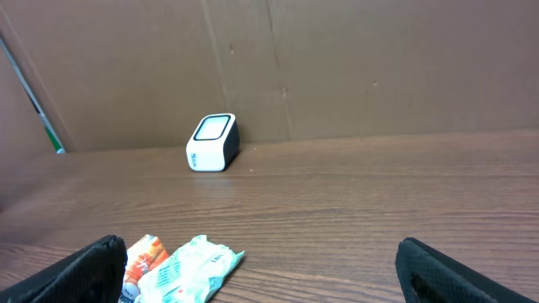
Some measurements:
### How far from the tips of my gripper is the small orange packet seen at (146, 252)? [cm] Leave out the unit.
27.3

